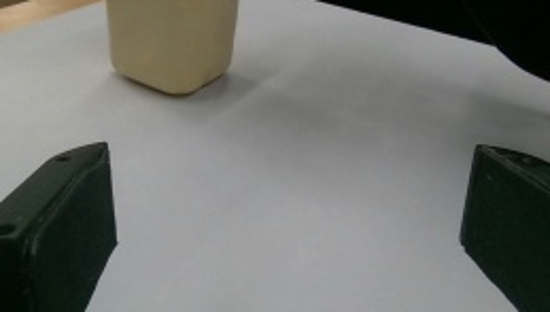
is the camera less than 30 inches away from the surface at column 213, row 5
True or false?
True.

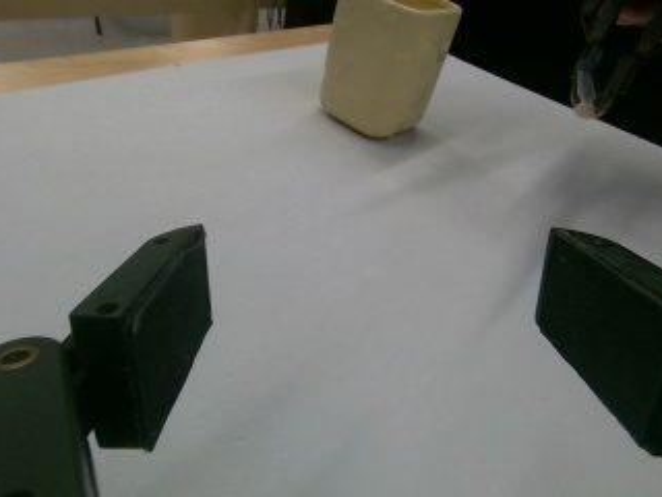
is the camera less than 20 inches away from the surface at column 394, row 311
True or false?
True.

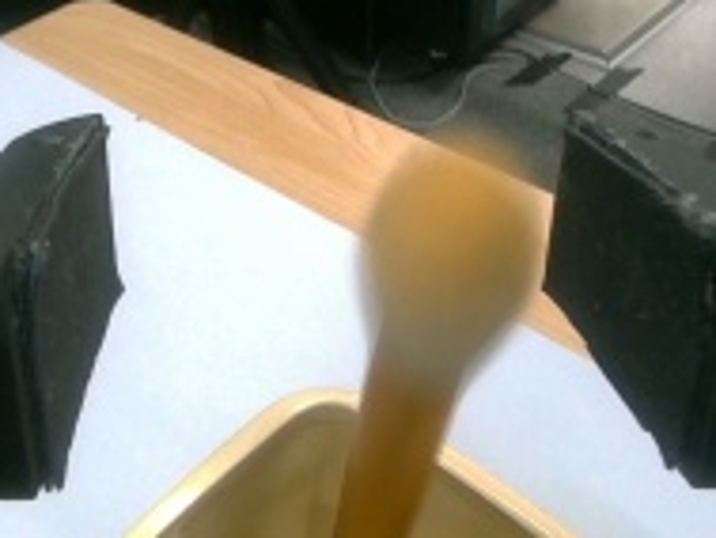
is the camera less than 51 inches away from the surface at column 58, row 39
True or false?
True.

